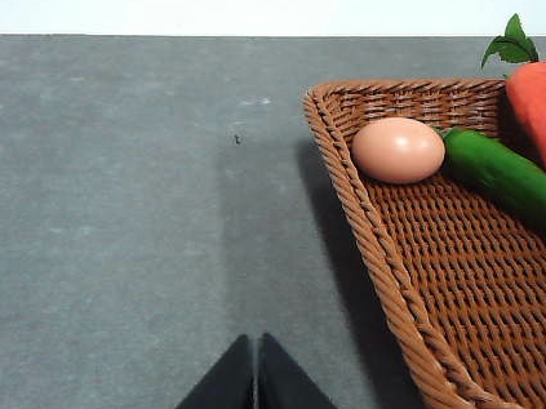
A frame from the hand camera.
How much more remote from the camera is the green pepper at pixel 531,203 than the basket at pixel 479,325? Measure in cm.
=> 6.4 centimeters, approximately.
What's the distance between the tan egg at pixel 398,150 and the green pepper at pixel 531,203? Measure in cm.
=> Estimated: 8.4 centimeters.
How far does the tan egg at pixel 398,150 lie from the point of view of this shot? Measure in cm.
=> The depth is 38.1 centimeters.
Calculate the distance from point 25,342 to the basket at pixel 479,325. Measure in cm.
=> About 22.0 centimeters.
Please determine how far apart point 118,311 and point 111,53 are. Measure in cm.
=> About 42.7 centimeters.
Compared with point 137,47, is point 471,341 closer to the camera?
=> Yes.
